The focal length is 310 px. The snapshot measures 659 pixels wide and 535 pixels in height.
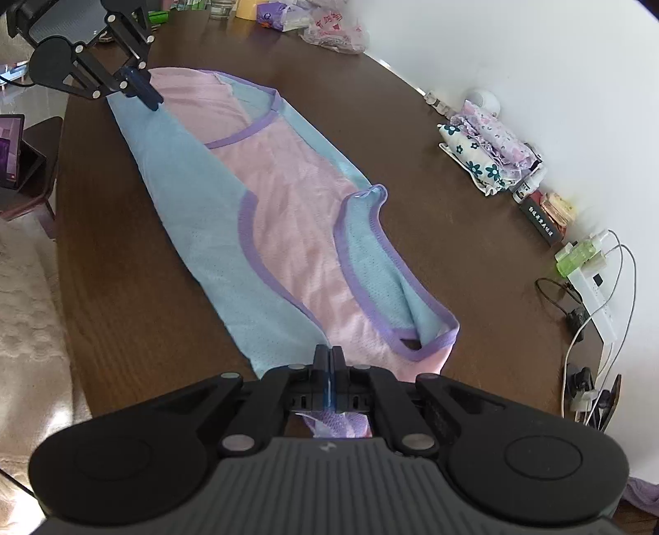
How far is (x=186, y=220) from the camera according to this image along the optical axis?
235mm

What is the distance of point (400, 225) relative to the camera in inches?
13.10

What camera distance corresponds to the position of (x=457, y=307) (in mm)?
299

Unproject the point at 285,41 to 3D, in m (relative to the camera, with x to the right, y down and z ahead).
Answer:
(-0.113, -0.601, 0.598)

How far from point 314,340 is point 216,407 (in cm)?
15.0

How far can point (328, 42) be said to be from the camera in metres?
0.65

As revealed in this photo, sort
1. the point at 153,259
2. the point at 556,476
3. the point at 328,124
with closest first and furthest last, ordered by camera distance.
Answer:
1. the point at 556,476
2. the point at 153,259
3. the point at 328,124

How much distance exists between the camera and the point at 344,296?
0.819 feet

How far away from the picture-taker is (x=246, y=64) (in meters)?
0.45

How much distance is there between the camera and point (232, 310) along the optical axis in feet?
0.69

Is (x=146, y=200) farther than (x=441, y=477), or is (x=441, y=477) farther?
(x=146, y=200)

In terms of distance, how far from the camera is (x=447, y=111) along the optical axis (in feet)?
2.06

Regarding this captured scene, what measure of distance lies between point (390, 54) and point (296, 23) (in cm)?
28.6

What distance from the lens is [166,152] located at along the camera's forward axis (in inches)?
10.36

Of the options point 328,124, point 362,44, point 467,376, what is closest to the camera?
point 467,376

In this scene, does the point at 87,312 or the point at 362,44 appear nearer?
the point at 87,312

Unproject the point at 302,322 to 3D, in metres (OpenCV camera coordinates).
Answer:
(-0.020, 0.031, 0.221)

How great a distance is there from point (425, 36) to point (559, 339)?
787mm

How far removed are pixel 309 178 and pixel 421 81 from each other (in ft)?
2.06

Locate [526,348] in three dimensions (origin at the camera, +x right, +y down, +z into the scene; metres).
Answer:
(0.237, 0.083, 0.310)

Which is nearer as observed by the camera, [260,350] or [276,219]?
[260,350]

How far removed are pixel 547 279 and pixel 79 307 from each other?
592 millimetres

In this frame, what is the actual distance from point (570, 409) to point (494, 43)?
75.1cm
